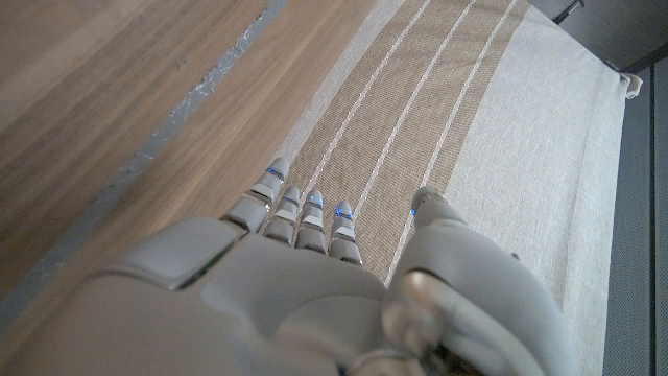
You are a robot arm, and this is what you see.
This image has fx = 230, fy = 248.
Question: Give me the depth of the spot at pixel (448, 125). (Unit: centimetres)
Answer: 56.5 centimetres.

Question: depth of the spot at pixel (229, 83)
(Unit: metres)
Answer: 0.211 metres.

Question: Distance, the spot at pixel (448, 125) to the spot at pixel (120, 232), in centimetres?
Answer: 62.1 centimetres.

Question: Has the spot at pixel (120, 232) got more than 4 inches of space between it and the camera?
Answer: Yes.

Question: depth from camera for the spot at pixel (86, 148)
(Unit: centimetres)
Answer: 12.5 centimetres.

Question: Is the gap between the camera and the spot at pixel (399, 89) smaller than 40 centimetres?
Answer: No.

